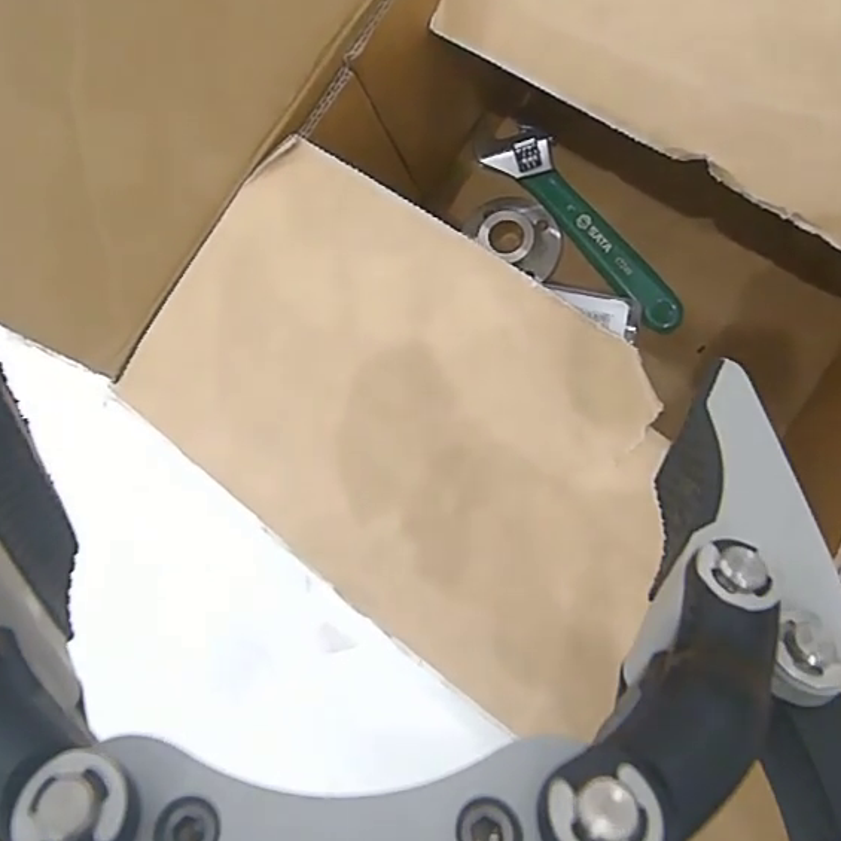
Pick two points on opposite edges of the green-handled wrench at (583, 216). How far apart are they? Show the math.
Physical size ≈ 13.5 cm
Edges: (504, 138), (683, 316)
Apparent size = √((683 − 504)² + (316 − 138)²) = 252 px
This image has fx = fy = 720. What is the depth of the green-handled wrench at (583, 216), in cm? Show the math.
Distance = focal length × physical size / apparent size = 720 × 13.5 / 252 = 38.6 cm
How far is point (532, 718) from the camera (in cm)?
21.1
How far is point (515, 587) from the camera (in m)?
0.22
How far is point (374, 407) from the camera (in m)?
0.24
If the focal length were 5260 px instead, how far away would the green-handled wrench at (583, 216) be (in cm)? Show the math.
Distance = focal length × physical size / apparent size = 5260 × 13.5 / 252 = 281.8 cm
